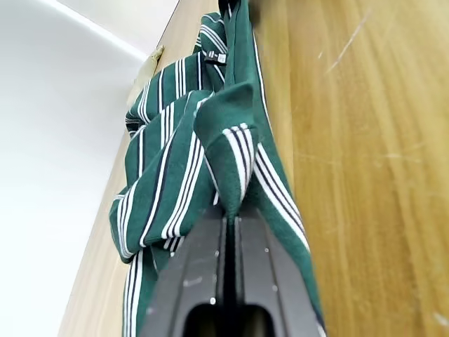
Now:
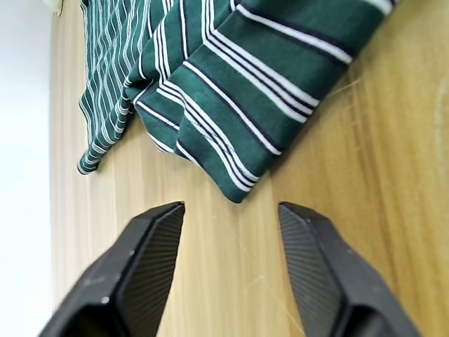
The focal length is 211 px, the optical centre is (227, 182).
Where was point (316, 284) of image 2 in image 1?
on the gripper
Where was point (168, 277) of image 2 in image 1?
on the gripper
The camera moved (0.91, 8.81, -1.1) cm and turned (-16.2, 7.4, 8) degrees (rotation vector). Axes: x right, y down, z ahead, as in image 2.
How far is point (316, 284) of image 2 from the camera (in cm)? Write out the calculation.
Match in image 1: it moves with the camera, so can't triangulate
Depth ≈ 6.1 cm
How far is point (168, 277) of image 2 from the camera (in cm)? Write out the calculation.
Match in image 1: it moves with the camera, so can't triangulate
Depth ≈ 8.1 cm
